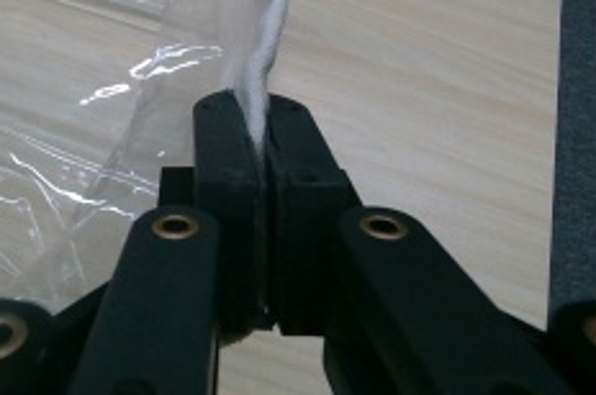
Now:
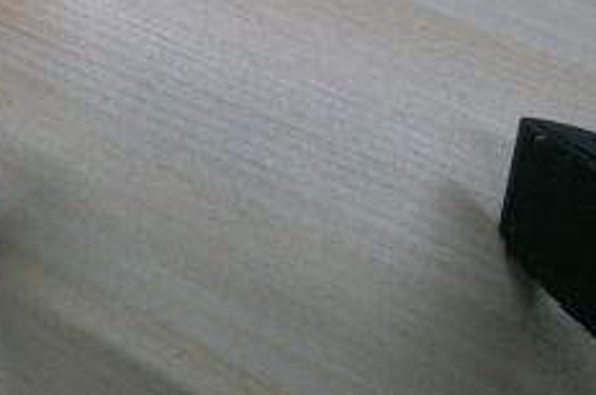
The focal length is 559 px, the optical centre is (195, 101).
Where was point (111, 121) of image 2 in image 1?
out of view
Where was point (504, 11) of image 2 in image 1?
out of view
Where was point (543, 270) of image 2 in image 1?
on the gripper
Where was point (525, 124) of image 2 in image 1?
on the gripper
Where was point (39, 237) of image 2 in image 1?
out of view
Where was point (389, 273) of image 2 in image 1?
out of view
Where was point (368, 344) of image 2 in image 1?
out of view
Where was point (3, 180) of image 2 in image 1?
out of view
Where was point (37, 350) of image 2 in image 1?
out of view
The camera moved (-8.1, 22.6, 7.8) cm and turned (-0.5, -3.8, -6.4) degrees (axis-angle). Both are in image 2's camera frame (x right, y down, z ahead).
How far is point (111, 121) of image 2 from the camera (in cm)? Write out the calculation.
In image 1: out of view, so can't triangulate
Depth ≈ 10.8 cm
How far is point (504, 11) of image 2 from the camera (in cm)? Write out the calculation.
In image 1: out of view, so can't triangulate
Depth ≈ 12.0 cm
